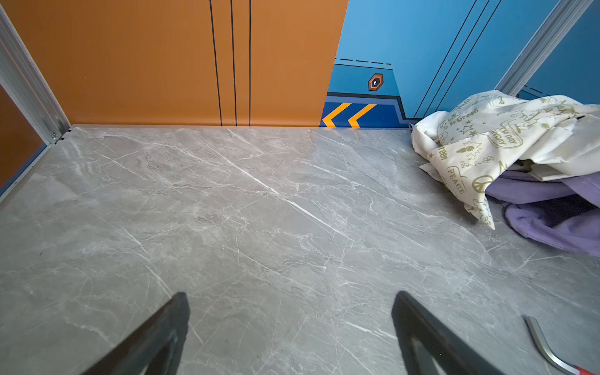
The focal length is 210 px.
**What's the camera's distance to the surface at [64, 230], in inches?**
11.1 inches

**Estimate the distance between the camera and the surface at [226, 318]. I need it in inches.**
9.5 inches

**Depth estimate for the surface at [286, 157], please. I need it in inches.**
18.2 inches

